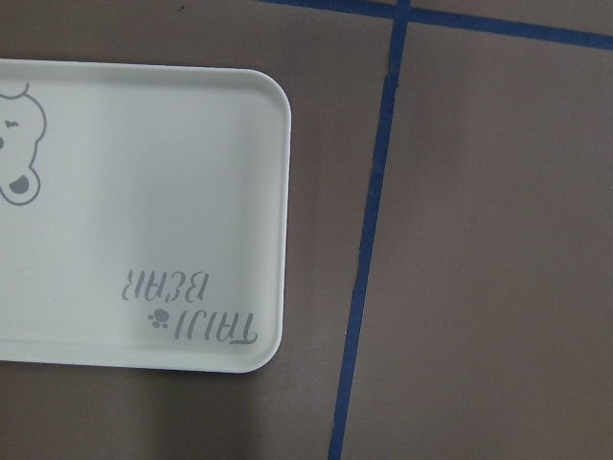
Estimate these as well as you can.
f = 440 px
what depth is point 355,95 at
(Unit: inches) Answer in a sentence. Along the camera's viewing axis, point 355,95 is 12.8 inches out.
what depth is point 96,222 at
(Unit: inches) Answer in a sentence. Along the camera's viewing axis, point 96,222 is 13.1 inches out.
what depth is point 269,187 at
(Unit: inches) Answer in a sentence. Along the camera's viewing axis, point 269,187 is 13.0 inches out.
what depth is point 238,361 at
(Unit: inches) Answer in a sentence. Along the camera's viewing axis, point 238,361 is 13.4 inches out.
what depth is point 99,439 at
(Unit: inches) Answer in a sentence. Along the camera's viewing axis, point 99,439 is 13.8 inches out.
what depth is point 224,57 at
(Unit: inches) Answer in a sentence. Along the camera's viewing axis, point 224,57 is 12.7 inches out.
